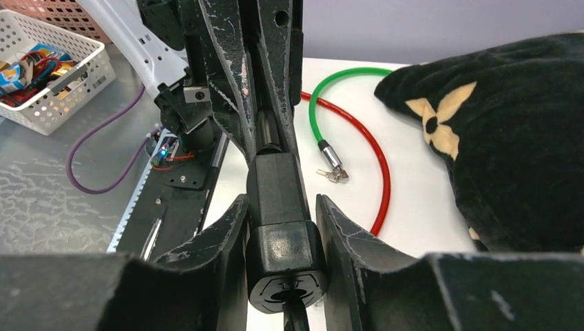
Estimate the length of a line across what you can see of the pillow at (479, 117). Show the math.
Physical size ≈ 28.3 cm
Endpoints: (479, 51), (479, 237)
Size in the image = 237 - 51 = 186 px
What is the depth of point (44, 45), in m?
0.694
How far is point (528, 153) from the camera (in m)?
0.362
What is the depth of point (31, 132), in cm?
58.6
